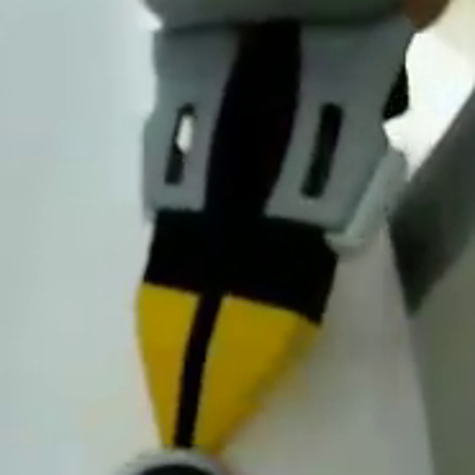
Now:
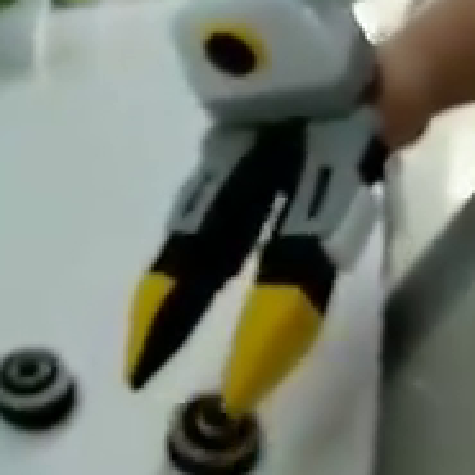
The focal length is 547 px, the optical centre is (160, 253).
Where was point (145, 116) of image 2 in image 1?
[27, 33]
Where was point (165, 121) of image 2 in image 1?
[53, 34]
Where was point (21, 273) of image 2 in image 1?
out of view
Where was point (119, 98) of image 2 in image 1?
out of view
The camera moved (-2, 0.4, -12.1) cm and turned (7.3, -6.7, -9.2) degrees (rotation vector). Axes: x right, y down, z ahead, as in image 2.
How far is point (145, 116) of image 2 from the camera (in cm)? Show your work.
Match in image 1: (27, 33)
Lens distortion: too large to triangulate
Estimated depth ≈ 62.6 cm
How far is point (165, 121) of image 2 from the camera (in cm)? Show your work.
Match in image 1: (53, 34)
Lens distortion: too large to triangulate
Estimated depth ≈ 60.7 cm
